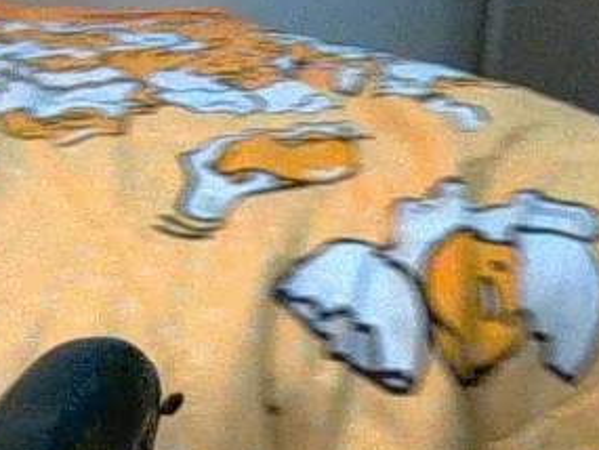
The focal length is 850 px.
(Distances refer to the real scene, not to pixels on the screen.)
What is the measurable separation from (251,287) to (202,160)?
0.19 meters

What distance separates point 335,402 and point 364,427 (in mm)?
22

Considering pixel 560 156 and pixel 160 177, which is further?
pixel 560 156

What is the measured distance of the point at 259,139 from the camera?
0.72 meters

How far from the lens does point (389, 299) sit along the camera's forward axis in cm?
51.1

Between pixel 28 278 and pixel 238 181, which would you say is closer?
pixel 28 278

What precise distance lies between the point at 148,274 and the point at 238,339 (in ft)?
0.22

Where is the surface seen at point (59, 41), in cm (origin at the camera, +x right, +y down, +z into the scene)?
(-33.3, -25.4, 125.6)

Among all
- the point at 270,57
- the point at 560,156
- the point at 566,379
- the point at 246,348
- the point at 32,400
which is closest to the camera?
the point at 32,400

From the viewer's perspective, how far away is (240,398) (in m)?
0.45

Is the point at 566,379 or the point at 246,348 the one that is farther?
the point at 566,379

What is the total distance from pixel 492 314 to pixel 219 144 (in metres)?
0.28

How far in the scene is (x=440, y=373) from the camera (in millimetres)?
490

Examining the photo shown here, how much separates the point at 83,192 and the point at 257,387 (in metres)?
0.21

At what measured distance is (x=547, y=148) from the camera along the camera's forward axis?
74.6 centimetres

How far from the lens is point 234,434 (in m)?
0.44

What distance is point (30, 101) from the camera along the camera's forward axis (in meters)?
0.84

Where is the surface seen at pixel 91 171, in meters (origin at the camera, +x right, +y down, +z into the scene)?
(-0.147, -0.036, 0.628)

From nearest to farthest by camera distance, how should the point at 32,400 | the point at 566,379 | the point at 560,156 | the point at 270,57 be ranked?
the point at 32,400 → the point at 566,379 → the point at 560,156 → the point at 270,57

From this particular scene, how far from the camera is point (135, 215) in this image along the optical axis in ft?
1.81

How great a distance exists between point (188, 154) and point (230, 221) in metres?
0.14

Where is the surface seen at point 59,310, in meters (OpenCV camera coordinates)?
(-0.124, 0.046, 0.454)

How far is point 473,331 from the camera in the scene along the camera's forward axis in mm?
522
